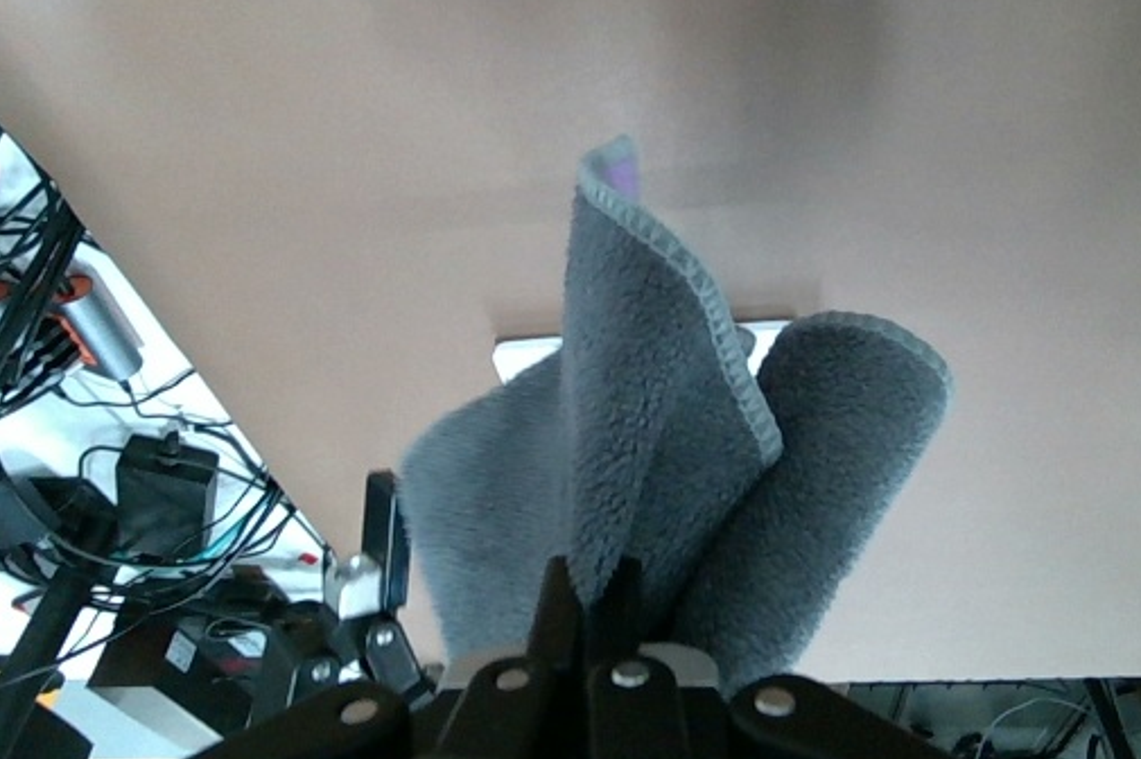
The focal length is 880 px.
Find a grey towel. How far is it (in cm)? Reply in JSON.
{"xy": [640, 446], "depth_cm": 15.1}
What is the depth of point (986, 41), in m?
0.480
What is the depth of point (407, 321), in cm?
66.1
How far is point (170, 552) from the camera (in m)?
0.915
